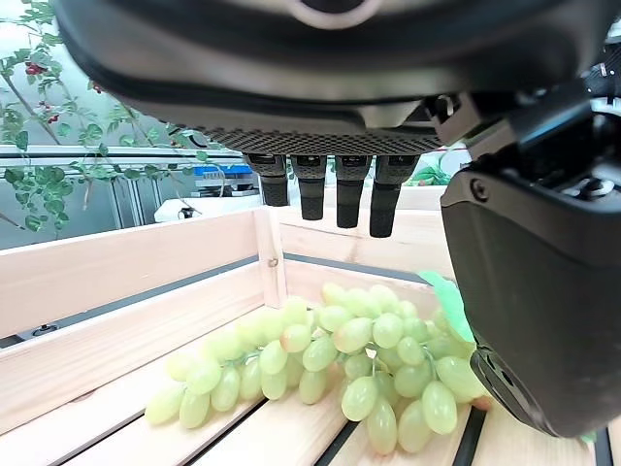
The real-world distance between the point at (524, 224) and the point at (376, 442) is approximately seven inches.
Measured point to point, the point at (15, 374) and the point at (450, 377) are twelve inches apart.
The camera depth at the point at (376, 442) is seven inches.
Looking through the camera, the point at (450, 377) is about seven inches away.
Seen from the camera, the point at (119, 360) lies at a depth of ten inches.
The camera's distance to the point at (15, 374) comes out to eight inches.
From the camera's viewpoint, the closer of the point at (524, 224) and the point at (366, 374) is the point at (524, 224).
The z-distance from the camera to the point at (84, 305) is ten inches.
